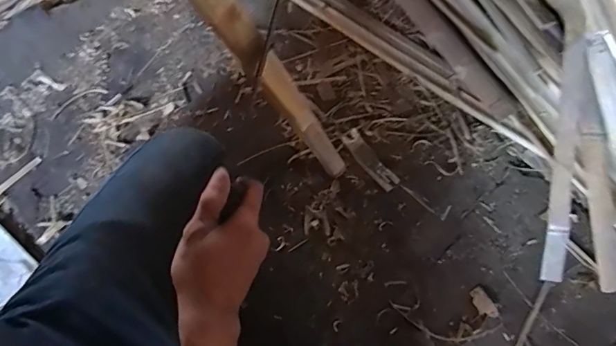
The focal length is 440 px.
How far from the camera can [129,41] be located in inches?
35.93

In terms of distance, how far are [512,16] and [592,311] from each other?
1.799 feet

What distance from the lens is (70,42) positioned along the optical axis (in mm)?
896

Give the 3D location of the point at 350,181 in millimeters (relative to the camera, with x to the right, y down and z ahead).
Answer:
(82, 17, 849)

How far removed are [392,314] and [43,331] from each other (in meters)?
0.546

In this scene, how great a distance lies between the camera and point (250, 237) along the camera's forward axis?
0.411m

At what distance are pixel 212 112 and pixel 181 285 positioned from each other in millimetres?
527

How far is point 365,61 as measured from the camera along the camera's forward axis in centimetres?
91.8

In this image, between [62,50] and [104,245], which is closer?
[104,245]

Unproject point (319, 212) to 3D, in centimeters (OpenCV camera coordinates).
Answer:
(2.2, 7.5, 82.7)

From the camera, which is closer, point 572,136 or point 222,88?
point 572,136

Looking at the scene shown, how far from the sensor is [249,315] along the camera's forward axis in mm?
784

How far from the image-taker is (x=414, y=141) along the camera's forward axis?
883 millimetres

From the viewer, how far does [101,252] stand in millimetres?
548

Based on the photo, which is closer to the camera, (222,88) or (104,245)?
(104,245)

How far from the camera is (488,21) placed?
80.2cm

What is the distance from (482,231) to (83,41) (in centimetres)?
88.6

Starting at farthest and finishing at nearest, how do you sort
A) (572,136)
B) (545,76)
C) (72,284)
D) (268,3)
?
(268,3) → (545,76) → (572,136) → (72,284)

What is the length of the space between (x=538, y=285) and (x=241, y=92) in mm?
680

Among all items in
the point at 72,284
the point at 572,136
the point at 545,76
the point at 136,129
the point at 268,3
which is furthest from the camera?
the point at 268,3

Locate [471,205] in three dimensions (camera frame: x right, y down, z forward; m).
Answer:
(0.322, 0.065, 0.864)

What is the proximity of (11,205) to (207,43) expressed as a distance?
48.5 centimetres

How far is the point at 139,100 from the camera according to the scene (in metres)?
0.872
